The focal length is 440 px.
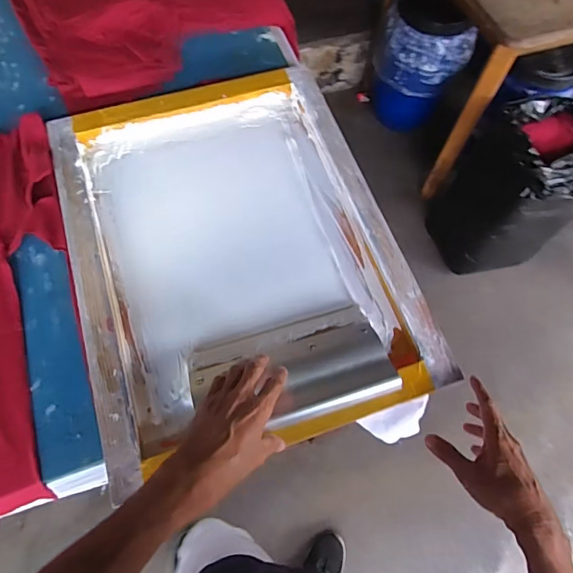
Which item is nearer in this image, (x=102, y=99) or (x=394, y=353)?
(x=394, y=353)

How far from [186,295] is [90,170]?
0.283 m

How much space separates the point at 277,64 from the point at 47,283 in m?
0.586

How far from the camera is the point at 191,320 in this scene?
63.3 cm

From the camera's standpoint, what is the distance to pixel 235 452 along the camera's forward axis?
42.4 cm

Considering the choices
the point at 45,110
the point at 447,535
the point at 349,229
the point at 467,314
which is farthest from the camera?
the point at 467,314

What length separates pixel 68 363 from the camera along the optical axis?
61.8 centimetres

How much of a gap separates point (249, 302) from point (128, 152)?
35.0cm

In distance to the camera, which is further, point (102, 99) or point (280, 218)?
point (102, 99)

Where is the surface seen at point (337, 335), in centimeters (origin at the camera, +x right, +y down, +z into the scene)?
(6.8, 6.6, 59.5)

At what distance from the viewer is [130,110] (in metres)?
0.746

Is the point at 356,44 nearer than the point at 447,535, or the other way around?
the point at 447,535

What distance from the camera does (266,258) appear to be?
0.681 meters

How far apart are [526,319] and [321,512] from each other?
41.06 inches

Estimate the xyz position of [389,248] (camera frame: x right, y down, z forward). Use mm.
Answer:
(152, -56, 651)

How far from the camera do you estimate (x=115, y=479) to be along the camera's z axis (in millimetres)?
520

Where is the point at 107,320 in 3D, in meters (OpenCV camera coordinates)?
(-0.243, 0.046, 0.598)

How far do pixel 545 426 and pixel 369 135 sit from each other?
140.7cm

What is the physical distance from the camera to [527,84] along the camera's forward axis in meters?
1.480

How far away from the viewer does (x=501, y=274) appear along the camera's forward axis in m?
1.758

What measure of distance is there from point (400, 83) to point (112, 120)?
4.330 ft

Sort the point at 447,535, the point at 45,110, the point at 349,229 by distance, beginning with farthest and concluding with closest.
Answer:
the point at 447,535 → the point at 45,110 → the point at 349,229

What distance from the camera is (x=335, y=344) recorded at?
58.5 cm
